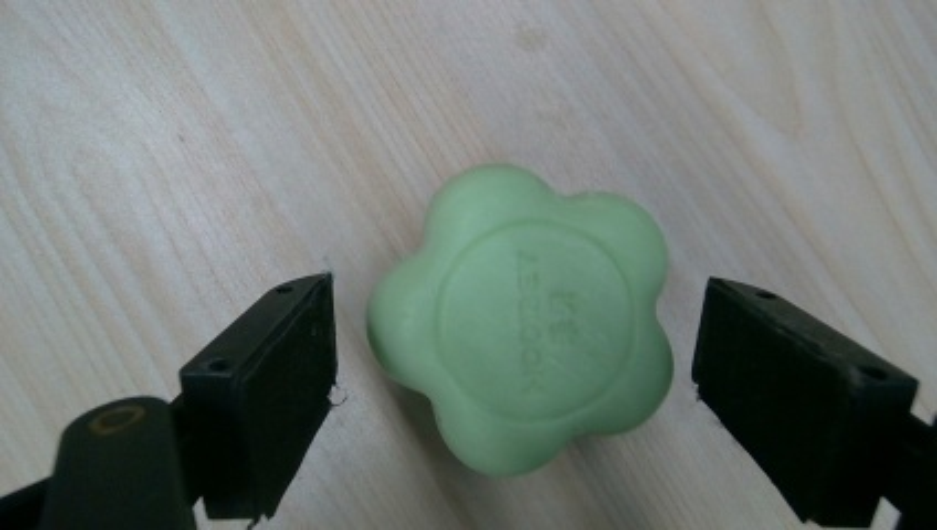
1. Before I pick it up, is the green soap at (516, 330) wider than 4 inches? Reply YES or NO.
NO
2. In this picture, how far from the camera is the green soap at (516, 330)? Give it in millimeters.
Along the camera's viewing axis, the green soap at (516, 330) is 93 millimeters out.
